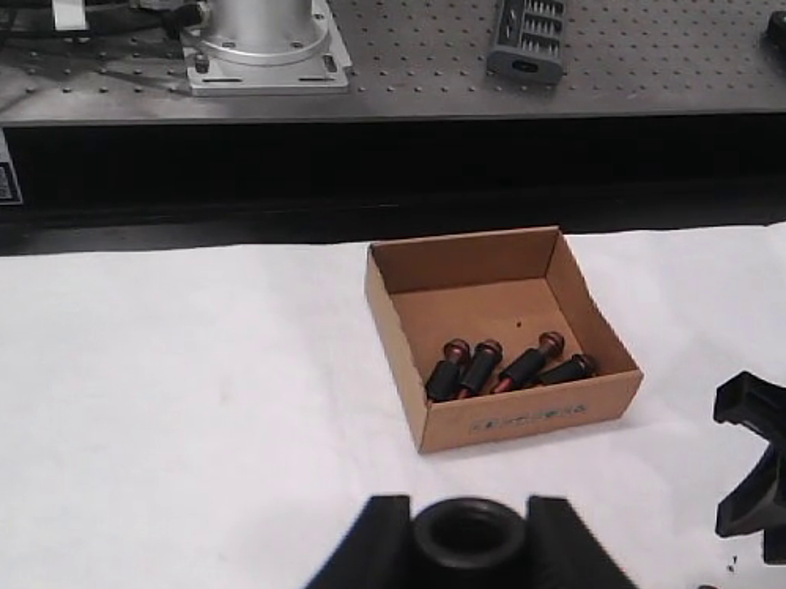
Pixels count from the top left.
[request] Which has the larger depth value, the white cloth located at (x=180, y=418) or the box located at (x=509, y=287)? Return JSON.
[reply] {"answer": "box"}
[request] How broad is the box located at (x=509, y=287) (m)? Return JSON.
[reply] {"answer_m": 0.155}
